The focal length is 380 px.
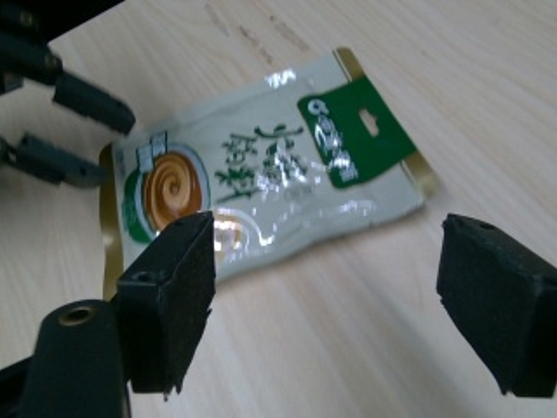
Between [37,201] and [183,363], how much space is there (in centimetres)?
23.1

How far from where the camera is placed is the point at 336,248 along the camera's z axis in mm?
198

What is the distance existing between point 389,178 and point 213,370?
134 millimetres

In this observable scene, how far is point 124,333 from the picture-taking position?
0.07 m

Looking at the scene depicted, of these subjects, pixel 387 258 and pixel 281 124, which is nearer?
pixel 387 258

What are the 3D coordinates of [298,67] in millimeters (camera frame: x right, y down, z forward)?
(14, -98, 261)

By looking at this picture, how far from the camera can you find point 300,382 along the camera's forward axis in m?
0.17

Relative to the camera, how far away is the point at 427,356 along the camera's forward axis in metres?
0.17

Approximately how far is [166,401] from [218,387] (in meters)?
0.03

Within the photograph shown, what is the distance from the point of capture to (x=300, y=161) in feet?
0.72

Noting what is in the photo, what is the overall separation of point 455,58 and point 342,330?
0.18 metres

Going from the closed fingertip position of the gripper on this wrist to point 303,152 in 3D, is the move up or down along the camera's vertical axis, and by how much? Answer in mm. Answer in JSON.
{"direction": "up", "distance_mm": 40}

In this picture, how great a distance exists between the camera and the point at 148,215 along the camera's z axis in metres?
0.22

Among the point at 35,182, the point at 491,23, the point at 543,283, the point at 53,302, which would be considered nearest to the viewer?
the point at 543,283

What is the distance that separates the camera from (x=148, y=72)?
0.960 ft

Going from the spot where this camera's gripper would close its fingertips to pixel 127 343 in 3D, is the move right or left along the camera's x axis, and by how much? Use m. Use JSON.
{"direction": "left", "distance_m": 0.040}

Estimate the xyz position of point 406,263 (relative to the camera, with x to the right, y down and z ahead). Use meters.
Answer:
(0.064, 0.027, 0.186)

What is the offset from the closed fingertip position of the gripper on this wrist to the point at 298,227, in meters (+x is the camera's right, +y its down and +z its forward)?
(-0.001, 0.004, 0.095)

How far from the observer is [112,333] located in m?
0.06

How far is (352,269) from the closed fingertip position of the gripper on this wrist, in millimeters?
86

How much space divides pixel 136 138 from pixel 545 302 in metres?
0.25

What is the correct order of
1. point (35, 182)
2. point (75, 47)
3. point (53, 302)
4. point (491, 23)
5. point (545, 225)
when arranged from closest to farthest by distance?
point (545, 225) < point (53, 302) < point (491, 23) < point (35, 182) < point (75, 47)

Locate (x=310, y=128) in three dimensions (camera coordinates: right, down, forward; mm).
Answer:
(20, -49, 229)

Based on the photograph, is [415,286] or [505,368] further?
[415,286]

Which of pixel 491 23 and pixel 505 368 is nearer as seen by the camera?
pixel 505 368

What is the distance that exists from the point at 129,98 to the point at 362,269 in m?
0.21

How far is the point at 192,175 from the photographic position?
0.22 metres
